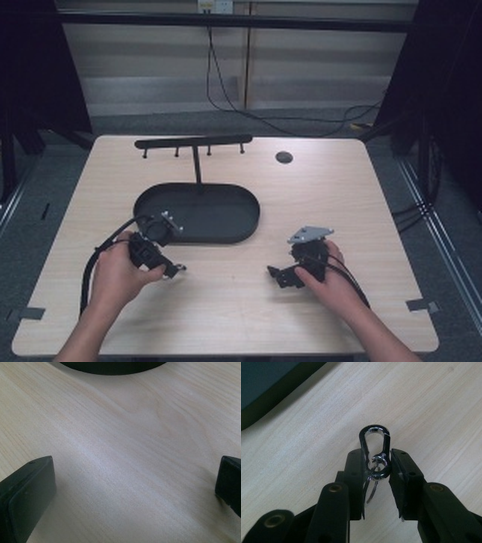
Input: distance camera the black carabiner at (374, 429)
[millimeters]
Output: About 109 mm
Input: distance camera the spot at pixel (322, 374)
[millimeters]
Output: About 144 mm
Input: distance camera the spot at pixel (254, 388)
[millimeters]
Output: About 137 mm
Input: distance camera the spot at pixel (352, 429)
[millimeters]
Output: About 149 mm
Input: distance camera the spot at pixel (317, 388)
[millimeters]
Output: About 143 mm
Input: distance camera the spot at pixel (292, 476)
[millimeters]
Output: About 142 mm
Input: Let me know the depth of the spot at pixel (428, 446). [millimeters]
Output: About 160 mm
